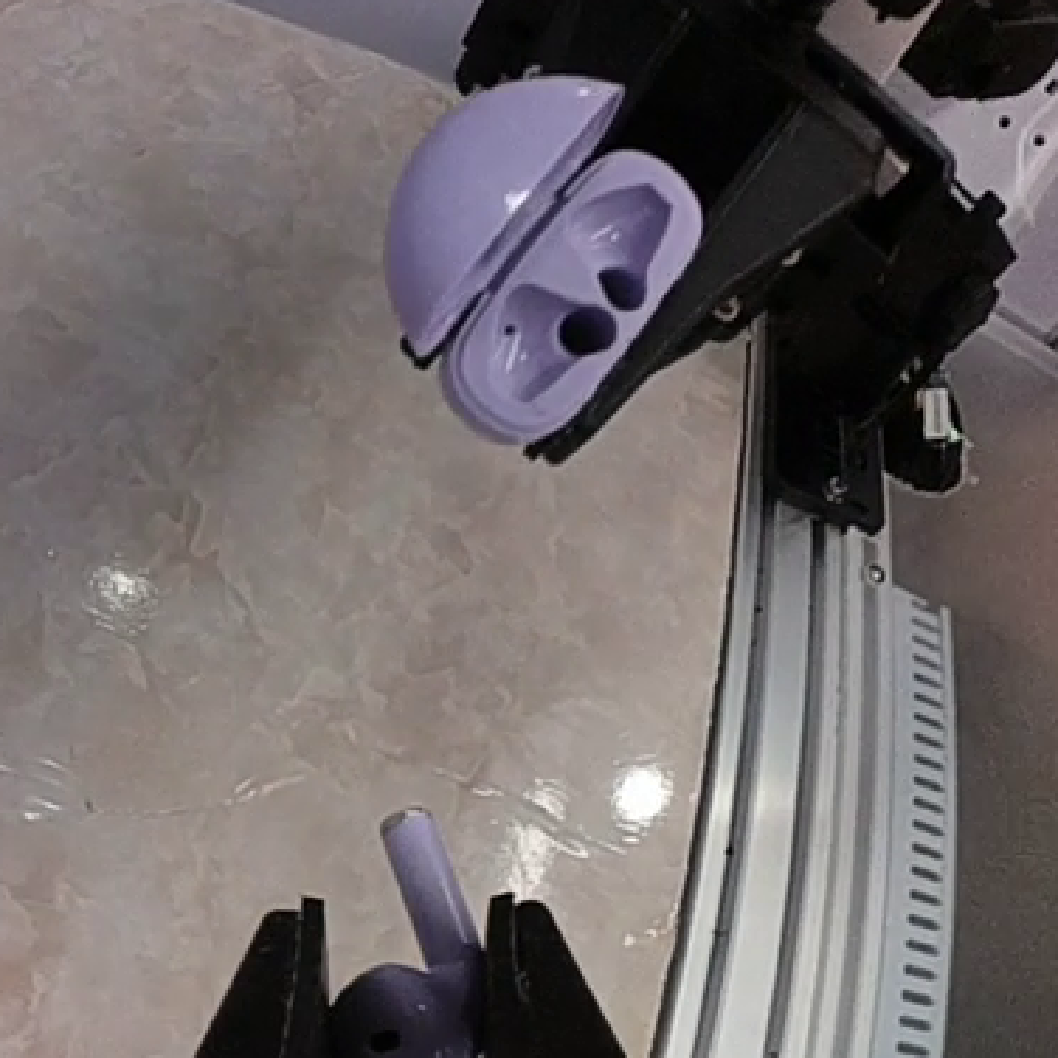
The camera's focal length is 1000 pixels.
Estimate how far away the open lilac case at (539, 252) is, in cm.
13.9
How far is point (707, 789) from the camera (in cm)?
35.0
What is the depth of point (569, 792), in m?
0.334
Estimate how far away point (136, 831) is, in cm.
28.5
